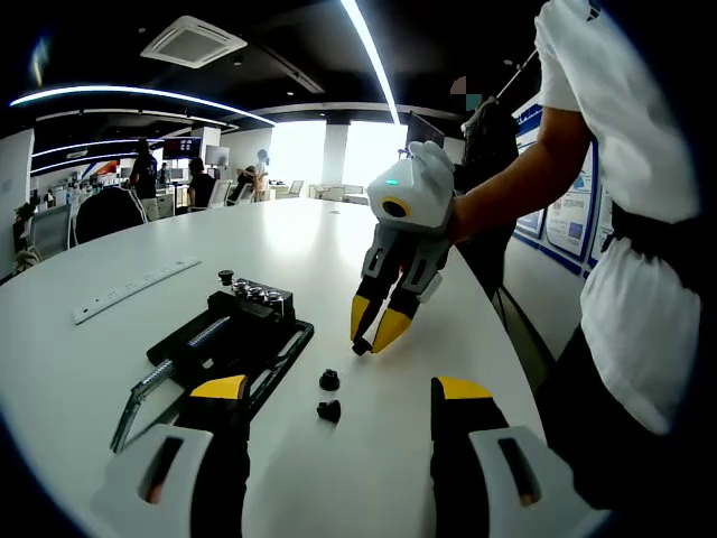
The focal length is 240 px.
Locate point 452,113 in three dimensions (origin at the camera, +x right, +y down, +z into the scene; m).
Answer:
(1.924, -3.034, 3.458)

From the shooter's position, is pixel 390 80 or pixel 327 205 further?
pixel 390 80

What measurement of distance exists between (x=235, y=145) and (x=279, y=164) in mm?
1658

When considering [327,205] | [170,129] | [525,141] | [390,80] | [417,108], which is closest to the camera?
[327,205]

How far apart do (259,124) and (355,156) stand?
291.5cm

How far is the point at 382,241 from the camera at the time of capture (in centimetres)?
25.6

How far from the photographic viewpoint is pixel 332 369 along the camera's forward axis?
21.8 centimetres

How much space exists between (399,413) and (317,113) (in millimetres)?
6060

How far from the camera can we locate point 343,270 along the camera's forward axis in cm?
46.8

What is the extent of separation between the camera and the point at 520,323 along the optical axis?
1902 millimetres

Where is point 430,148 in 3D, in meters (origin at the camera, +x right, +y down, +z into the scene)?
(0.072, -0.113, 0.184)

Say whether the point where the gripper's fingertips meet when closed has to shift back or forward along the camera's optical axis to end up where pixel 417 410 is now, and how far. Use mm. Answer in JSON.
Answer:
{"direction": "forward", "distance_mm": 61}

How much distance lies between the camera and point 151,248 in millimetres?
454

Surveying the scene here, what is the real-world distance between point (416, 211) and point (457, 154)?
5.158m

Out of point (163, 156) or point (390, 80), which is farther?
point (390, 80)

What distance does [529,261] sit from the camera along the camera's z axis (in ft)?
6.726

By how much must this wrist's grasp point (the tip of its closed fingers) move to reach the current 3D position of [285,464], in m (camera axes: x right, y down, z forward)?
(-0.048, 0.071, 0.003)

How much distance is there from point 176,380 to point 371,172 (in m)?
5.259

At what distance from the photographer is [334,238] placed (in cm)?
71.8

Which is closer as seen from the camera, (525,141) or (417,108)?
(525,141)

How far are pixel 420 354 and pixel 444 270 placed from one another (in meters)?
0.355

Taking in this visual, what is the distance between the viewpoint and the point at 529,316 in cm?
187.0

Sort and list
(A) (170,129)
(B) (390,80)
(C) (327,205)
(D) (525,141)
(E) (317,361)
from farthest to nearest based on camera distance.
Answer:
(A) (170,129), (B) (390,80), (D) (525,141), (C) (327,205), (E) (317,361)

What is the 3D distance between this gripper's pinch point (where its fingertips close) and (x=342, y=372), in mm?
108

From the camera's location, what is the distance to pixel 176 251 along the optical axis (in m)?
0.454

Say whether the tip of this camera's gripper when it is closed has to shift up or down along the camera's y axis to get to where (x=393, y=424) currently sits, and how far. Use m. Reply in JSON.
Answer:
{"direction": "down", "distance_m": 0.064}

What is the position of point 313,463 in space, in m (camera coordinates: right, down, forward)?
(-0.026, 0.130, 0.123)
